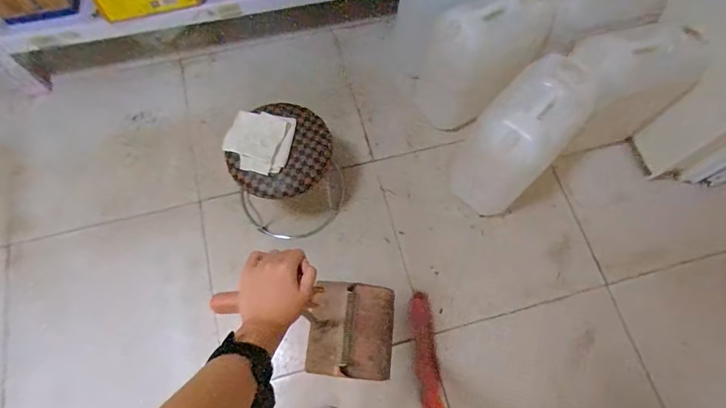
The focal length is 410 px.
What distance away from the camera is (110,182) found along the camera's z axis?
1352 mm

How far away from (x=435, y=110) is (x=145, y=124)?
1.01 meters

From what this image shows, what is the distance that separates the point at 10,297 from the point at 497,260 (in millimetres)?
1513

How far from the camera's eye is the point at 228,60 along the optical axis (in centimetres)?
151.3

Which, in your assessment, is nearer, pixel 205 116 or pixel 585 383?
pixel 585 383

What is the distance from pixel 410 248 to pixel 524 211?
0.40 meters

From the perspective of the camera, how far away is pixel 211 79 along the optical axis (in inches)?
59.67

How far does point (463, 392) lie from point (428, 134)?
2.712ft

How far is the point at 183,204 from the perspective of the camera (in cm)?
137.1

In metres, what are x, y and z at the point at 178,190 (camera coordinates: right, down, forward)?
(-0.613, -0.044, 1.374)

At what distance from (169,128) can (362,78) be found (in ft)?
2.35

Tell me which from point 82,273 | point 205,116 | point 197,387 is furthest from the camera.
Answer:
point 205,116

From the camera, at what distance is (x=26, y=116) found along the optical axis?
1.38 metres

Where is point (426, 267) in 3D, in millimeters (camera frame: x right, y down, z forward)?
(205, 205, 1328)

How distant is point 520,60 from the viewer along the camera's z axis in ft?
4.07

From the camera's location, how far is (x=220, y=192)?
1.37 metres

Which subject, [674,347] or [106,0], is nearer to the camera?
[106,0]

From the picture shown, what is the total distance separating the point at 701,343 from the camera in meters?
1.29

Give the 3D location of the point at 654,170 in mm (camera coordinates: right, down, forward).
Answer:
(1040, -119, 1476)

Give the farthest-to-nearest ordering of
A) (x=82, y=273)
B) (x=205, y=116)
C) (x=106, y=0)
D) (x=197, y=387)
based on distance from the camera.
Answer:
(x=205, y=116) > (x=82, y=273) > (x=106, y=0) > (x=197, y=387)

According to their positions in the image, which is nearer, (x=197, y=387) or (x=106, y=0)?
(x=197, y=387)

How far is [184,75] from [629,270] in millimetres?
1694

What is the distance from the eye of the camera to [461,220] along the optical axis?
1.35 metres
